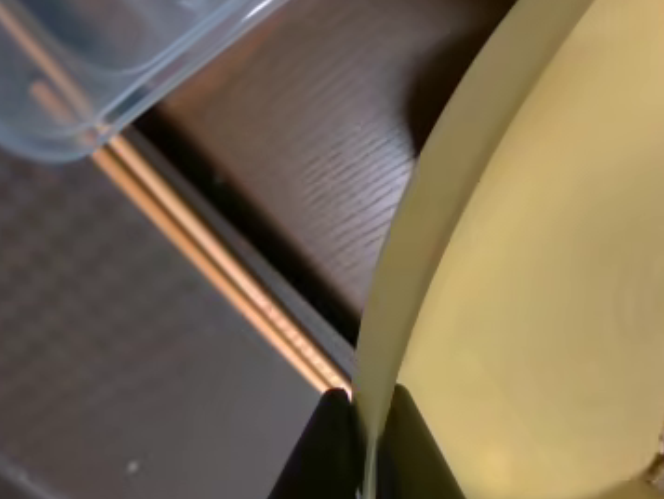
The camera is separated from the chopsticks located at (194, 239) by 0.276m.
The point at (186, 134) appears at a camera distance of 0.248m.
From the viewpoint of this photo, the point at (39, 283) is 0.310m away.
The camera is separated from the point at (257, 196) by 0.261m.
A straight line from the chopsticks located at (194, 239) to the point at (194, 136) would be 0.050m long.
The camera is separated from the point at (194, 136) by 0.248m.
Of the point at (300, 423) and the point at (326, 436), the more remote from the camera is the point at (300, 423).
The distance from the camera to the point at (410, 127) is 0.231m.
